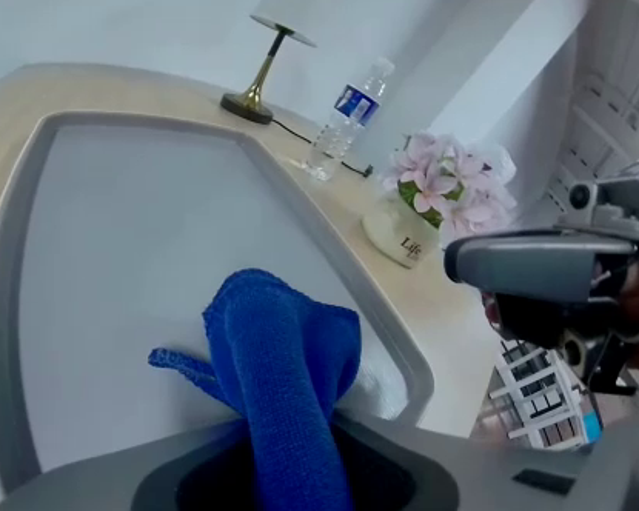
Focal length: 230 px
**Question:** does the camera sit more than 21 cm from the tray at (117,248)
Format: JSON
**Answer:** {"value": false}

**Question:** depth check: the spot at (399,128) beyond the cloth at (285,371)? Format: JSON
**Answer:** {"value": true}

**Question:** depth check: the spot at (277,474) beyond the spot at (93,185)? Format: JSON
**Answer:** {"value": false}

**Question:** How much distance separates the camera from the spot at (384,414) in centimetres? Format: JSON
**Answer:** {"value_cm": 14.1}

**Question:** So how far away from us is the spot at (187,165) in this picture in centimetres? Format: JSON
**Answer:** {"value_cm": 21.5}

